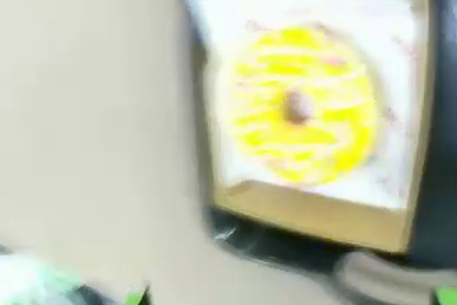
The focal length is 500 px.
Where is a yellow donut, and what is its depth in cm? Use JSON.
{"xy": [302, 96], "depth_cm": 27.8}
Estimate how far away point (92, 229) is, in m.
0.46
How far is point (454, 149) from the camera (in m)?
0.28
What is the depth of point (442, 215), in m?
0.29
